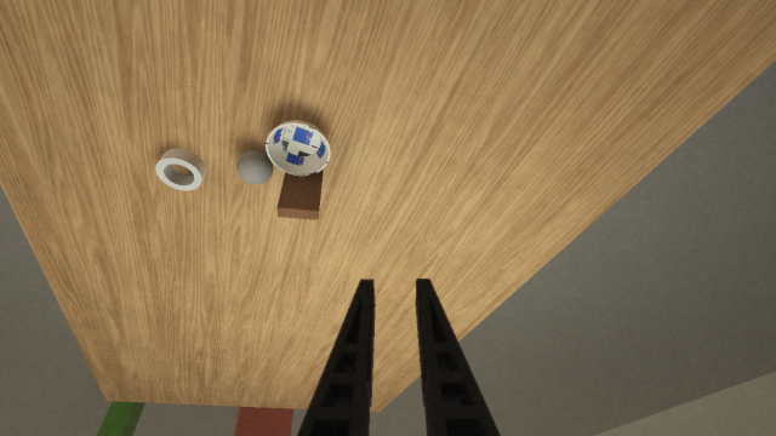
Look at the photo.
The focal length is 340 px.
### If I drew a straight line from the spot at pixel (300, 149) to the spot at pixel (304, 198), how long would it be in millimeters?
61

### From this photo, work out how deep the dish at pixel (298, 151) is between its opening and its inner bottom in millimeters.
23

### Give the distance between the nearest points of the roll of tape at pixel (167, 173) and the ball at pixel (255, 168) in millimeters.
45

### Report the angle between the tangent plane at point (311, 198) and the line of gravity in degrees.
0

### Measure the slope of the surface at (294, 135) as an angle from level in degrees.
0

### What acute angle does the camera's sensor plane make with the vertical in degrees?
45

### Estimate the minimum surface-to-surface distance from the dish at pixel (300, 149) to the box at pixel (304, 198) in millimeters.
6

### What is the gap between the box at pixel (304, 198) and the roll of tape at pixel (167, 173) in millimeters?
95

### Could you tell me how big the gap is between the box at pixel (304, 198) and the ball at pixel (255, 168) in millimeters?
14

